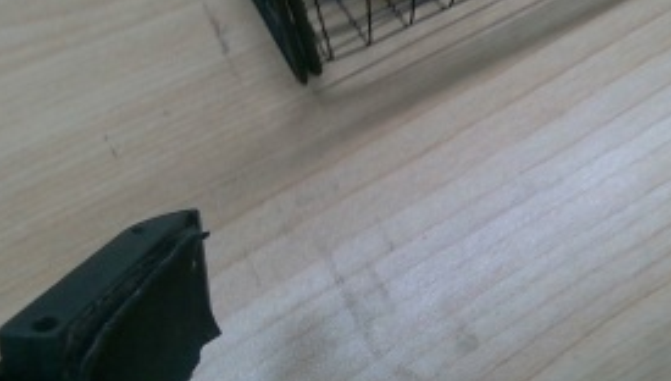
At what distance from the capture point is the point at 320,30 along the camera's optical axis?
16.9 cm

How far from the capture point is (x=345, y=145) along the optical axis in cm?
15.2

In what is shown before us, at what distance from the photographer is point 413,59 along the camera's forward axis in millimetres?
160

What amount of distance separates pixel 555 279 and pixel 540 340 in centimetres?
1.6

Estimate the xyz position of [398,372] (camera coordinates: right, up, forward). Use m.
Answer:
(0.015, -0.044, 0.126)

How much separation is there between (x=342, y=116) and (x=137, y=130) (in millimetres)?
62

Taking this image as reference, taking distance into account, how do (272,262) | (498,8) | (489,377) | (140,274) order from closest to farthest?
(140,274) < (489,377) < (272,262) < (498,8)

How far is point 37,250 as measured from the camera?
0.155 m

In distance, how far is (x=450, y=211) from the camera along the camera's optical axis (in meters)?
0.140

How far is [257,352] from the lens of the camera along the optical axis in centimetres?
13.4

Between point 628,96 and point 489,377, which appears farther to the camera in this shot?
point 628,96

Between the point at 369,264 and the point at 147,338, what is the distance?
7.4 centimetres

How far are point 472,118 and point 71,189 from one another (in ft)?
0.385

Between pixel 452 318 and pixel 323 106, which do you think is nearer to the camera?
pixel 452 318

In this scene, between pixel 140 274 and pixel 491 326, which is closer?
pixel 140 274

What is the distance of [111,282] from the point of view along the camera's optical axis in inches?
2.71

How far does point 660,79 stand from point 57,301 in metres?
0.156

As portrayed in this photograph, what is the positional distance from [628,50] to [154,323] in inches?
5.81

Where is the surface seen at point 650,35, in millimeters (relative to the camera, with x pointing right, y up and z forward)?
(95, 47, 151)

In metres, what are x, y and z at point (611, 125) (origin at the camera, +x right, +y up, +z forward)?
(0.077, 0.018, 0.142)

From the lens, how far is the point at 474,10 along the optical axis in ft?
0.537

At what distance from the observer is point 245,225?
0.148 metres

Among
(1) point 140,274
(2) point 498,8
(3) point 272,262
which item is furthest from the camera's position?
(2) point 498,8
